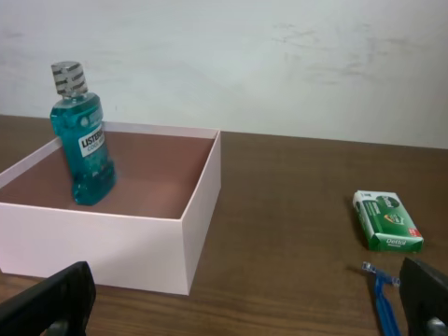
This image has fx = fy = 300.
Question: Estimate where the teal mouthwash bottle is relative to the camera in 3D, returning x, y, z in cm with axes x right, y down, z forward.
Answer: (-18.3, -6.1, 34.0)

